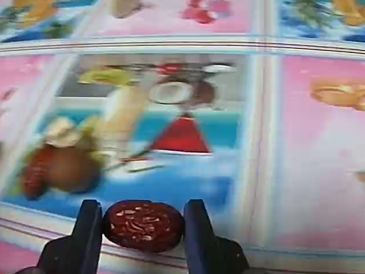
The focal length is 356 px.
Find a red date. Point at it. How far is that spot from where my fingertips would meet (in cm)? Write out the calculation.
Where the fingertips would meet: pixel (142, 221), depth: about 12.9 cm
Red date: pixel (143, 226), depth: about 11.4 cm
Ahead = object depth - fingertip depth = 11.4 - 12.9 = -1.5 cm
Right of the fingertips: about 0.0 cm
Down from the fingertips: about -0.2 cm
Straight-line distance = sqrt(ahead^2 + right^2 + down^2) = sqrt((-1.5)^2 + 0.0^2 + (-0.2)^2) = 1.5 cm
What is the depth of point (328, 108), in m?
0.178
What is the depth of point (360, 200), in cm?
13.9
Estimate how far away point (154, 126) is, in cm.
19.7
